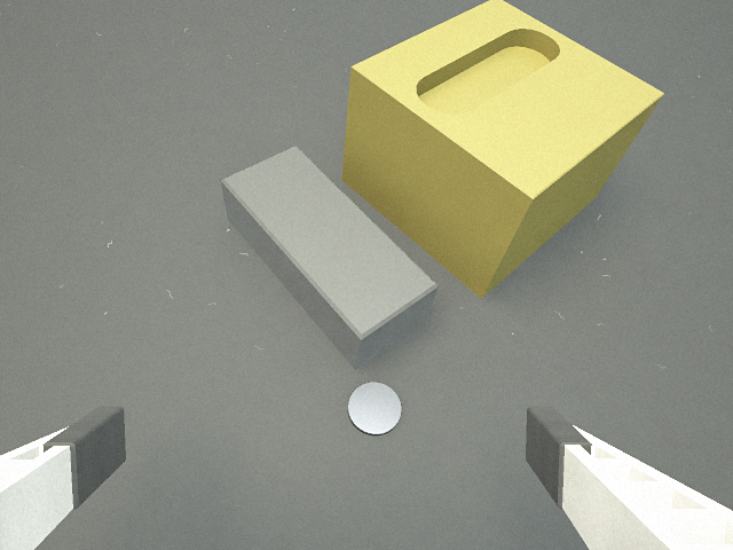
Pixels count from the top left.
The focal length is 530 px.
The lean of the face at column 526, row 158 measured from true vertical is 90°.
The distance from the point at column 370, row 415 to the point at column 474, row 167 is 9.2 centimeters.
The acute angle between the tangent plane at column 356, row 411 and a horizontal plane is 1°.
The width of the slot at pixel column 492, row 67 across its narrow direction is 2.4 centimeters.
